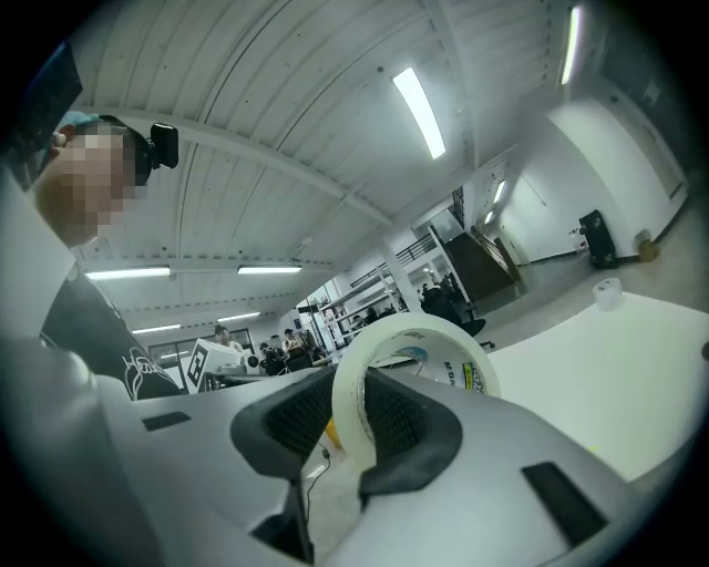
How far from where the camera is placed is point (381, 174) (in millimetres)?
1888

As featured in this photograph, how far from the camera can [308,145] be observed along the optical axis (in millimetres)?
1212

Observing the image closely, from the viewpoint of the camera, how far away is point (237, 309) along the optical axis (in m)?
3.597

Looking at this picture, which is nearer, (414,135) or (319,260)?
(414,135)

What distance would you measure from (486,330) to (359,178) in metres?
2.821

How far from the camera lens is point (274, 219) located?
1.878m

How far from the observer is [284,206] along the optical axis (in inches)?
69.45

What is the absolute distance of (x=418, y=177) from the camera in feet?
7.139

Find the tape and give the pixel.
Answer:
(415, 356)

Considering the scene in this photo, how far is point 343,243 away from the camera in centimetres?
317.8

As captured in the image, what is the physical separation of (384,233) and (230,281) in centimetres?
297.0

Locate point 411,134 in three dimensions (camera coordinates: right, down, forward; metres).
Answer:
(0.638, -1.651, 1.426)

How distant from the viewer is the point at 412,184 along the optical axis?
2285 mm

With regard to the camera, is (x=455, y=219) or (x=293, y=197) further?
(x=455, y=219)

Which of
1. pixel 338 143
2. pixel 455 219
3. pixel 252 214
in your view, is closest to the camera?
pixel 338 143

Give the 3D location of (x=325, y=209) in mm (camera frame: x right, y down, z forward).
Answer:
(-386, -994, 2122)

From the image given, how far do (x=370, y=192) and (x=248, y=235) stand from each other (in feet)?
5.666

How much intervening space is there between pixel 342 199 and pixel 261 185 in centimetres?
92.0
